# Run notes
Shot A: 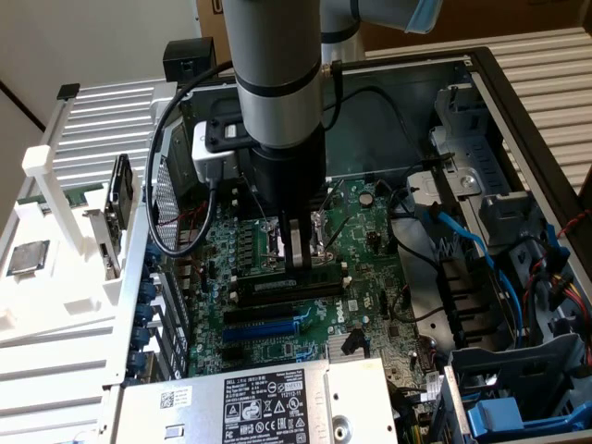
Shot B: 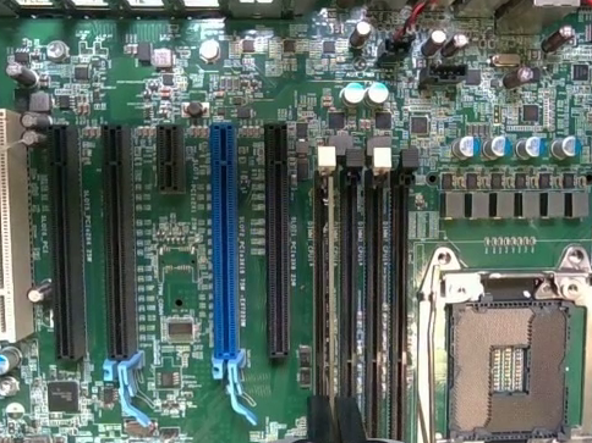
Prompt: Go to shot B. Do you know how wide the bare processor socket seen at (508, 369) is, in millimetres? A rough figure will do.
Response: About 49 millimeters

